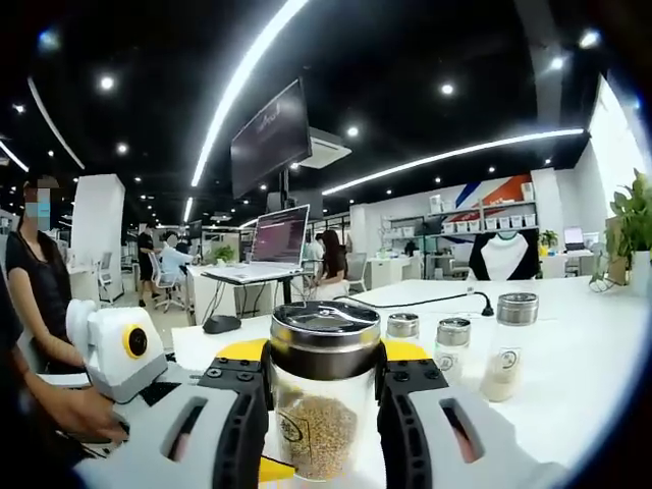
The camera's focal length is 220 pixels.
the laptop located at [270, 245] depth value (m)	0.88
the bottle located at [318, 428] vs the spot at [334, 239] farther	spot at [334, 239]
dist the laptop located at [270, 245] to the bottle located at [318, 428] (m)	0.84
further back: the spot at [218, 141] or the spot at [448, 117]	spot at [218, 141]
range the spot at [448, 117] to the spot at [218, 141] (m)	3.82
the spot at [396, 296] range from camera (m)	0.76
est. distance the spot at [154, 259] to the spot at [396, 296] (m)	3.92
